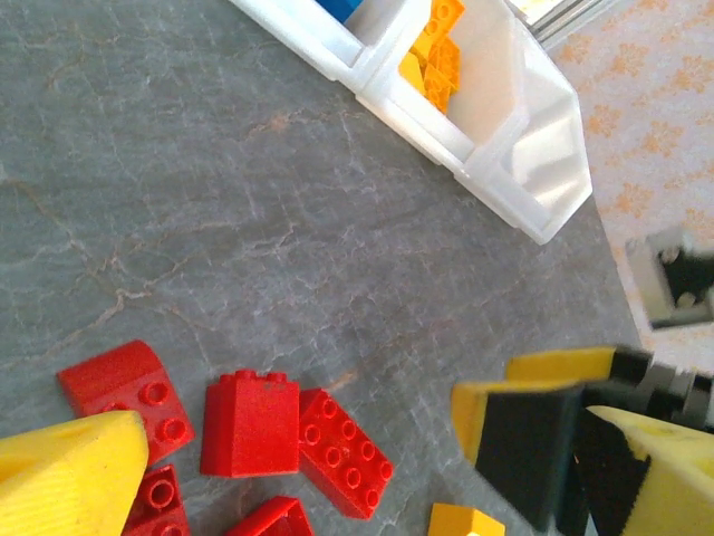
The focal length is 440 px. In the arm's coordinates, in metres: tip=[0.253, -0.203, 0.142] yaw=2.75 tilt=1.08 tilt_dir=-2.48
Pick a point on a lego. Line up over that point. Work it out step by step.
Lego: pixel (340, 460)
Spot straight below the gripper: (171, 447)
Offset right in the image ≈ 0.083 m
Offset up in the image ≈ -0.005 m
Image right, in the arm's axes = (cos(yaw), sin(yaw)) = (cos(2.75), sin(2.75)) = (-0.924, 0.382)
Image up, in the arm's axes = (-sin(yaw), cos(yaw)) = (-0.382, -0.924)
Move = offset right × image right + offset up × image up = 0.083 × (-0.924, 0.382) + (-0.005) × (-0.382, -0.924) = (-0.075, 0.036) m
New position = tip + move = (0.253, -0.203) + (-0.075, 0.036) = (0.178, -0.167) m
Distance to move = √((-0.075)² + 0.036²) = 0.083 m
Lined up before moving (within 0.02 m)? 0.083 ≥ 0.02, so no
